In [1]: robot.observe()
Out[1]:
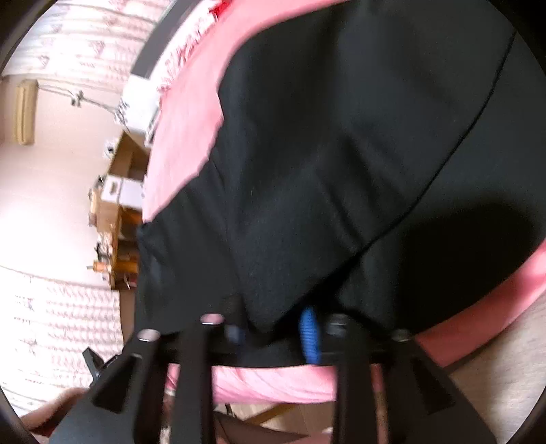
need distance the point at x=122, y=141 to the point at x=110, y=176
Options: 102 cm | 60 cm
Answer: 60 cm
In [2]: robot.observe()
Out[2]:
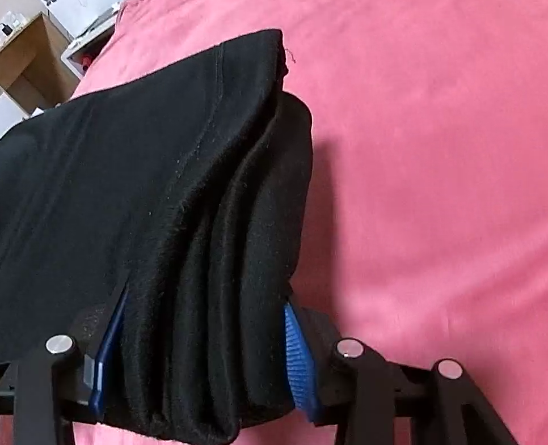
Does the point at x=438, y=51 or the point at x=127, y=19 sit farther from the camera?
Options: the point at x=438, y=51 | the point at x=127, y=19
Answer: the point at x=127, y=19
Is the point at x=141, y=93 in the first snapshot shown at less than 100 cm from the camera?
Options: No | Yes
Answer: No
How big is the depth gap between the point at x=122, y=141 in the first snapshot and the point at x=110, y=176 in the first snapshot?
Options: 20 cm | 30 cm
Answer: 30 cm
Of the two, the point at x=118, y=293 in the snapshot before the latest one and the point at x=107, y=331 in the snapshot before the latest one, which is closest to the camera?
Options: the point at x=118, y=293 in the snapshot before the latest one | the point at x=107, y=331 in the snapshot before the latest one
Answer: the point at x=107, y=331 in the snapshot before the latest one
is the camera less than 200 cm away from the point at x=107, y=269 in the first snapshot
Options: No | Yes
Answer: Yes
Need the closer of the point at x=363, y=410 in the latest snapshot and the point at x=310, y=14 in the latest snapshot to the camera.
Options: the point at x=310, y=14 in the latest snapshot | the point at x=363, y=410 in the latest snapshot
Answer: the point at x=363, y=410 in the latest snapshot
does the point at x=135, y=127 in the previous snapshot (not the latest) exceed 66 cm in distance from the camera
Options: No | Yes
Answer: Yes
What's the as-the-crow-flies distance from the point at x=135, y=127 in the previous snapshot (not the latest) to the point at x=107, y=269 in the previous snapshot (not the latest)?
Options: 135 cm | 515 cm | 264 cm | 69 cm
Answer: 135 cm
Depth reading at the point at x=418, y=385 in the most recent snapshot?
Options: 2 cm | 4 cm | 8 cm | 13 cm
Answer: 8 cm
